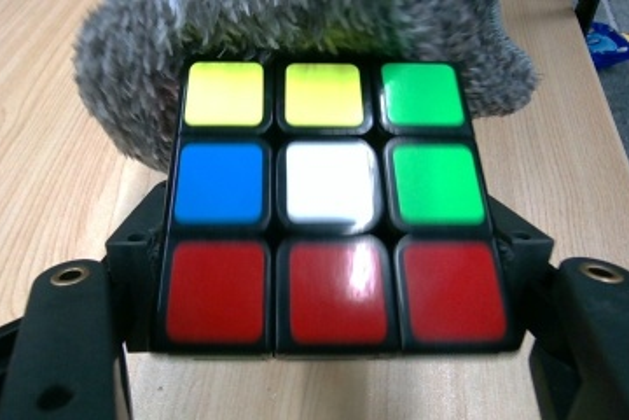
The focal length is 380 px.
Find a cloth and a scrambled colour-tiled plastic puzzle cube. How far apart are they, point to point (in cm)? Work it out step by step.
Cloth: at (126, 70), depth ≈ 10.0 cm
Scrambled colour-tiled plastic puzzle cube: at (327, 202), depth ≈ 7.4 cm
Offset in the image plane ≈ 6.2 cm
Depth offset = 10.0 − 7.4 = 2.6 cm
Straight-line distance = √(offset in the image plane² + depth offset²) = √(6.2² + 2.6²) = 6.7 cm
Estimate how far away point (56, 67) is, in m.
0.261
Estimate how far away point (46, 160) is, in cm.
21.6
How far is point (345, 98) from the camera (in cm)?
8.3
